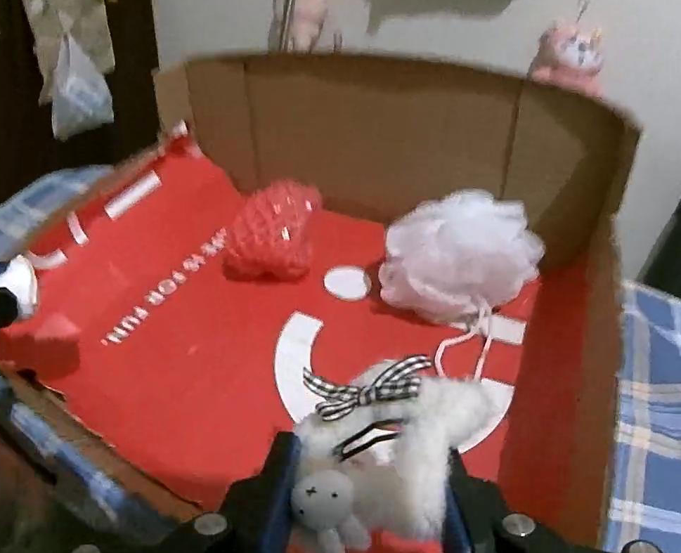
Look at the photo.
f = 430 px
What's the range from the camera to the spot at pixel column 390, row 400 (centimeters)? Round it.
11 centimeters
State how much farther from the camera the spot at pixel column 219, row 287 is than the spot at pixel column 599, row 445. In centimeters, please. Round it.
17 centimeters
Estimate depth: the spot at pixel column 339, row 452. In centimeters, please. Round it.
11 centimeters
In terms of distance from the camera, does the spot at pixel column 256, row 54 exceed the spot at pixel column 251, row 163? Answer yes or no.
no
Any idea how far the spot at pixel column 339, row 452 is from the spot at pixel column 599, row 445 (centimeters)? Round it.
9 centimeters
Along the viewing direction, how far away is the spot at pixel column 618, row 29 (centimeters)? Round it.
77 centimeters
What distance separates the spot at pixel column 256, row 54 from the spot at pixel column 219, row 287 (centimeters)? Round it.
18 centimeters
